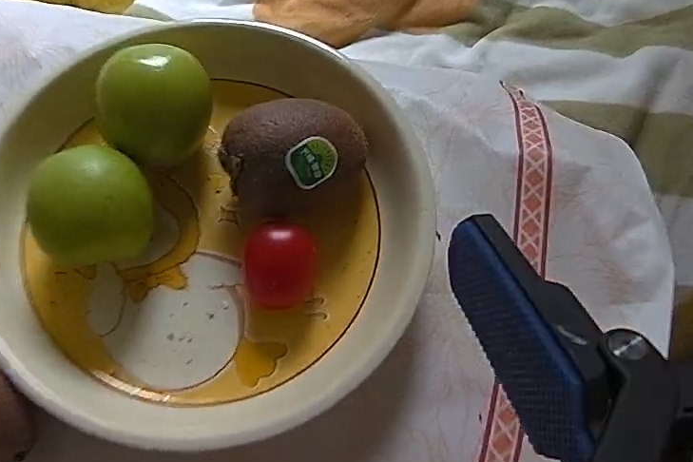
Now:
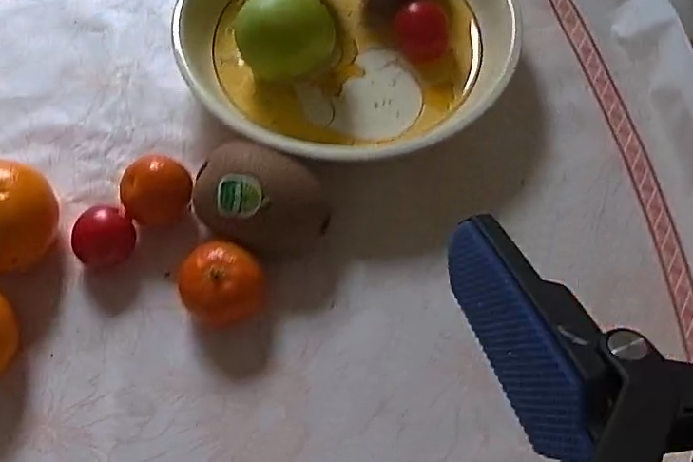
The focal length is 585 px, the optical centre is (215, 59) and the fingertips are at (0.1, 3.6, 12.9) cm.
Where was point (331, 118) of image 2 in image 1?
[111, 328]
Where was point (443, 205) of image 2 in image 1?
out of view
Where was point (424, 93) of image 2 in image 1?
[239, 348]
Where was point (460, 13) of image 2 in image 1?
[360, 247]
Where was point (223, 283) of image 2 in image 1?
out of view
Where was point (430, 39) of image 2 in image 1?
[281, 284]
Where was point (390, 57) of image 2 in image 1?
[228, 278]
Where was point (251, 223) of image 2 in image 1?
out of view
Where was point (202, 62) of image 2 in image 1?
[9, 197]
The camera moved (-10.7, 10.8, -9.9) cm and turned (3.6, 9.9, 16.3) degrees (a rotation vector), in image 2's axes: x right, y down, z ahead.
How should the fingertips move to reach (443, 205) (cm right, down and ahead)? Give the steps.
In image 1: out of view, so can't triangulate
Depth ≈ 26.9 cm
Right of the camera ≈ 11.4 cm
Down from the camera ≈ 7.3 cm
Offset = (right, down, depth) - fingertips = (11.4, 7.3, 26.9) - (0.1, 3.6, 12.9) = (11.3, 3.7, 14.0) cm
If I closed now, would that point be between the fingertips? no
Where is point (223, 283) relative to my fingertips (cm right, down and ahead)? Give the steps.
In image 1: out of view, so can't triangulate
Depth ≈ 23.6 cm
Right of the camera ≈ 0.4 cm
Down from the camera ≈ 9.5 cm
Offset = (right, down, depth) - fingertips = (0.4, 9.5, 23.6) - (0.1, 3.6, 12.9) = (0.3, 5.9, 10.7) cm
If I closed now, would that point be between the fingertips? no
